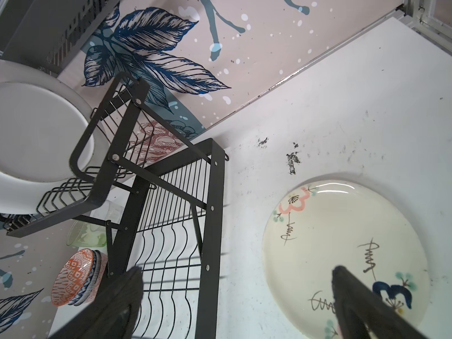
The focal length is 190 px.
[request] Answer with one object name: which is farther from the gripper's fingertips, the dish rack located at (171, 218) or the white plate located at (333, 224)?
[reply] The dish rack
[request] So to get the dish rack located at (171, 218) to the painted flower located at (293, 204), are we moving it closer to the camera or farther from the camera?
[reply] Closer
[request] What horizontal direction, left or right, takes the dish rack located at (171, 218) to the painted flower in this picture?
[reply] Right
